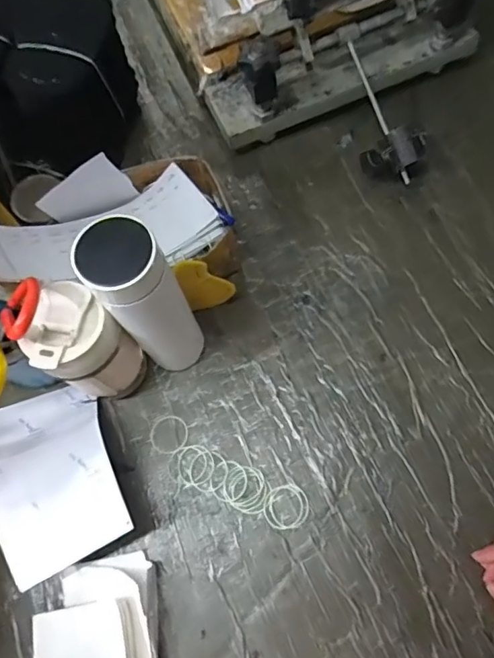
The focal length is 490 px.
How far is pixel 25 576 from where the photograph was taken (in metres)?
0.463

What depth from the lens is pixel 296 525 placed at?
0.508 metres

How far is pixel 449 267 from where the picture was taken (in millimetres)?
587

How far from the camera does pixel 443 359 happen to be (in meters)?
0.550

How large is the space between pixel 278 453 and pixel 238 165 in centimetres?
38.7

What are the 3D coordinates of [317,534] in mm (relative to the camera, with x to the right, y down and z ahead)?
(72, 210, 503)

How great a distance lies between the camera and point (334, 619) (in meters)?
0.476

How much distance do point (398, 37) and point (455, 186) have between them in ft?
0.725

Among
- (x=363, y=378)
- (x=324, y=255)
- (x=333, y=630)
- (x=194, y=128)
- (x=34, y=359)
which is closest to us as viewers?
(x=34, y=359)

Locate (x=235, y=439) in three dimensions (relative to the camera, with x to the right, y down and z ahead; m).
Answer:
(-0.013, 0.122, 0.543)

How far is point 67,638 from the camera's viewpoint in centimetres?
46.2

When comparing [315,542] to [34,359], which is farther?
[315,542]

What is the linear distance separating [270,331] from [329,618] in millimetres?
300

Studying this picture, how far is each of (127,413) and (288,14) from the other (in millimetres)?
475

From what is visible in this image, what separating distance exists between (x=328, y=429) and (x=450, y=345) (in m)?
0.173

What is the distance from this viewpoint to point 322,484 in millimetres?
516

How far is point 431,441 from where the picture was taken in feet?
1.713

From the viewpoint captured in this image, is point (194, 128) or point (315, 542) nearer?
point (315, 542)

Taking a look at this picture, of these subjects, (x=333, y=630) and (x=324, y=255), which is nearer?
(x=333, y=630)

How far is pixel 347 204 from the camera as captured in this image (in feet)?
2.068

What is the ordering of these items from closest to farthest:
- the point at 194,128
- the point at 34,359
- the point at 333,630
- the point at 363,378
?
the point at 34,359 → the point at 333,630 → the point at 363,378 → the point at 194,128

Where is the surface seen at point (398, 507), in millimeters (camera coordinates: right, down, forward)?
(156, 184, 504)

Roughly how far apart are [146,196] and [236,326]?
7.17 inches
